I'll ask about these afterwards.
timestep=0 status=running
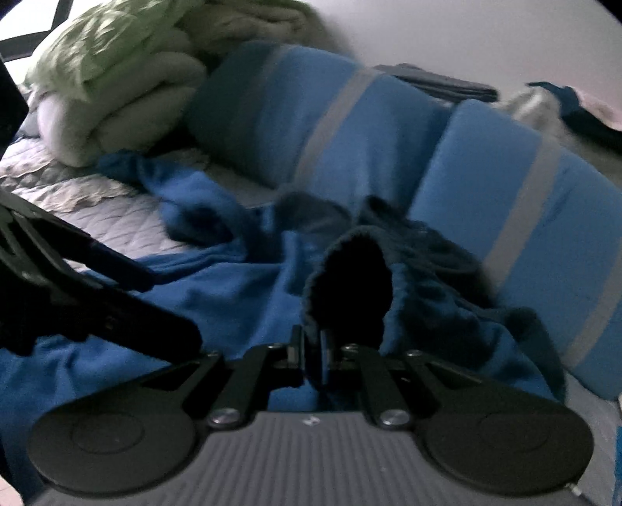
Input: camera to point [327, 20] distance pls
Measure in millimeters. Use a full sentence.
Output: The z-distance from the camera to point [327, 20] is 741 mm.
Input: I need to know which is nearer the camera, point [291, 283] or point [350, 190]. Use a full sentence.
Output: Depth-wise, of point [291, 283] and point [350, 190], the nearer is point [291, 283].
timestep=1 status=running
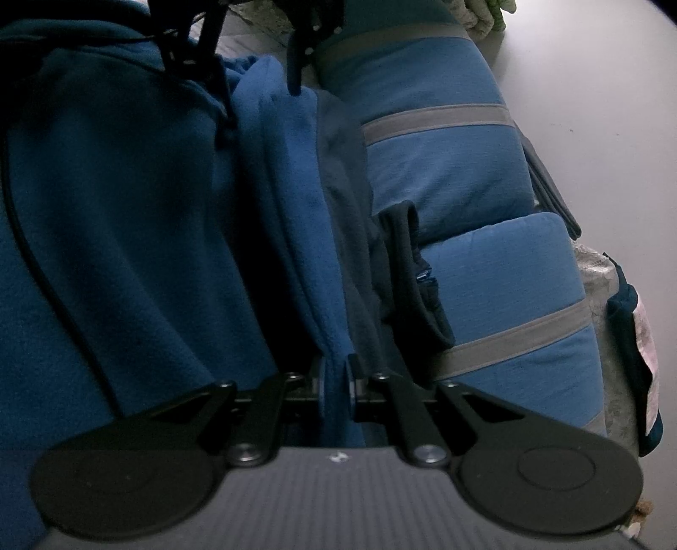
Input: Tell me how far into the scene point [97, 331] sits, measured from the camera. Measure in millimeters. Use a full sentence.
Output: The camera sees point [97, 331] at a depth of 99 mm.
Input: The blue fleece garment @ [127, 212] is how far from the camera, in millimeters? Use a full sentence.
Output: Along the camera's viewing axis, the blue fleece garment @ [127, 212] is 126 mm out.
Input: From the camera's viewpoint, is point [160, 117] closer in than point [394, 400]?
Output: no
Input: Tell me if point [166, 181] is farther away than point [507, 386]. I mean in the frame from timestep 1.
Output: no
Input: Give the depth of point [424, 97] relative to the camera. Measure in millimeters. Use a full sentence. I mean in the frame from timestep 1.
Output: From the lens, point [424, 97] is about 458 mm away.
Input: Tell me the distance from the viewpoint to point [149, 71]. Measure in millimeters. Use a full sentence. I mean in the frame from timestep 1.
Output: The range from the camera to point [149, 71] is 140 mm.
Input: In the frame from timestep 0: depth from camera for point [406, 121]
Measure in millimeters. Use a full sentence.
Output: In camera coordinates, point [406, 121] has a depth of 448 mm.
